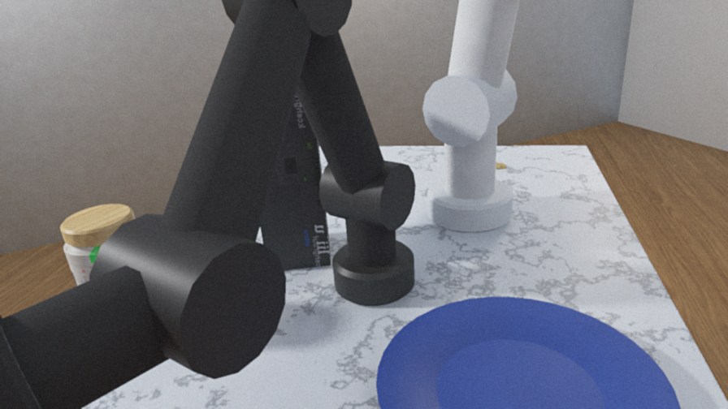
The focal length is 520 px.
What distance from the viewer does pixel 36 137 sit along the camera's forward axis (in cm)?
247.7

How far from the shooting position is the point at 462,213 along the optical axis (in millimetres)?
596

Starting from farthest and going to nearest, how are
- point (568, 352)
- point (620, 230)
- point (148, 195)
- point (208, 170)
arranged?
point (148, 195)
point (620, 230)
point (568, 352)
point (208, 170)

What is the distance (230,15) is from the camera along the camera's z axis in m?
0.355

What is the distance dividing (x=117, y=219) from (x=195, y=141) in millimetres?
211

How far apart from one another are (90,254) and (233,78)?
9.20 inches

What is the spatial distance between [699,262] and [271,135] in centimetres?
230.5

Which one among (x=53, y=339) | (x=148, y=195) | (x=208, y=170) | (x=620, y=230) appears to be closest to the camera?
(x=53, y=339)

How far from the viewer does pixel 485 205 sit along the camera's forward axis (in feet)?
1.945

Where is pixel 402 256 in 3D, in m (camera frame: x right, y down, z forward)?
(0.037, 0.049, 0.501)

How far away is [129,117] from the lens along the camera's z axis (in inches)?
102.45

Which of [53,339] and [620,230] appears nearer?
[53,339]

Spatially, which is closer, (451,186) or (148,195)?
(451,186)

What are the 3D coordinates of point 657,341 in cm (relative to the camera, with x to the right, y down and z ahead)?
(23.5, 11.0, 41.9)

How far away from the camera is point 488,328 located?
436 mm

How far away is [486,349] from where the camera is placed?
1.373 feet

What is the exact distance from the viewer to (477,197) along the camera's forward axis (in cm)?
60.7

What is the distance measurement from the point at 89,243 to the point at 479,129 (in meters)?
0.384

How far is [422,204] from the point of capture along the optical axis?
688mm

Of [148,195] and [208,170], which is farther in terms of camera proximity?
[148,195]

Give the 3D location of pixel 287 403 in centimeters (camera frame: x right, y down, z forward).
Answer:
(-5.7, 14.7, 38.6)

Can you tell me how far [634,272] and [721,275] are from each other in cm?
186.9

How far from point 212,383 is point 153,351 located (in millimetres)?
212
